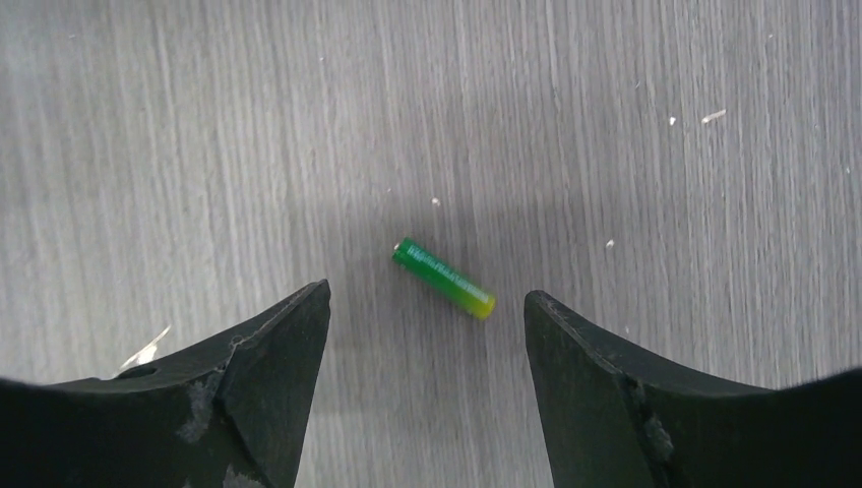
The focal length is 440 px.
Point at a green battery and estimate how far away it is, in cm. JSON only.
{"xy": [411, 256], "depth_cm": 16.8}
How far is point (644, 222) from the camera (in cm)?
17.9
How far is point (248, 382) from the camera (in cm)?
8.5
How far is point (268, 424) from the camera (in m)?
0.095
